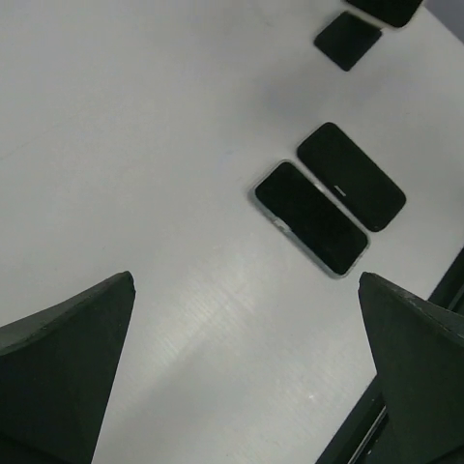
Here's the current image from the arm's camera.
Please, the length of the black phone at (340,164)? Use mm.
=> Best guess, 149 mm.
So how far away from us is the small black stand at (347,39) in this picture? Use mm.
=> About 566 mm.
